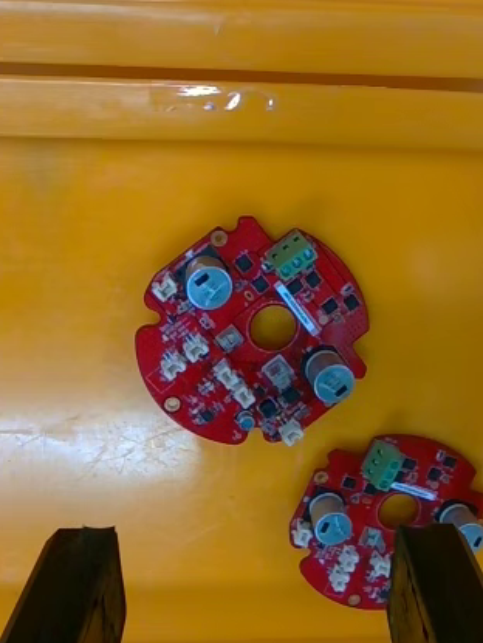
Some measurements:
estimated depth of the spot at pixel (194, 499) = 28.8 cm.
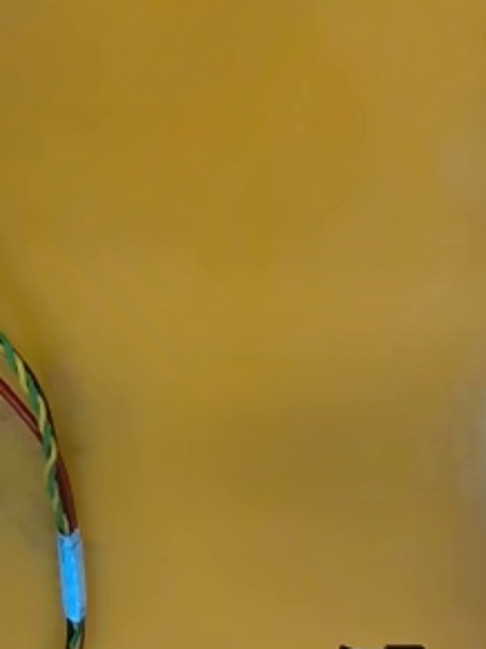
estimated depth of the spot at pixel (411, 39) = 13.1 cm.
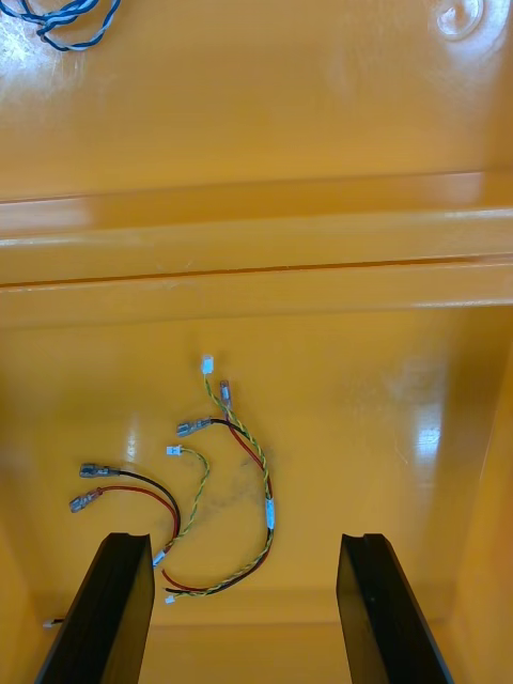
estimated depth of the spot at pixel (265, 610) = 30.1 cm.
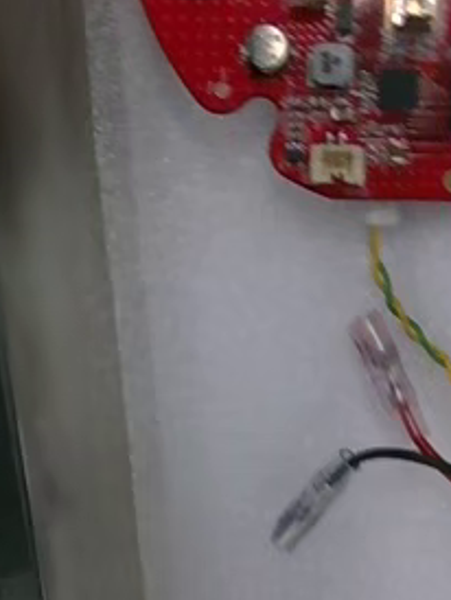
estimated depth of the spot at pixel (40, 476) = 14.5 cm.
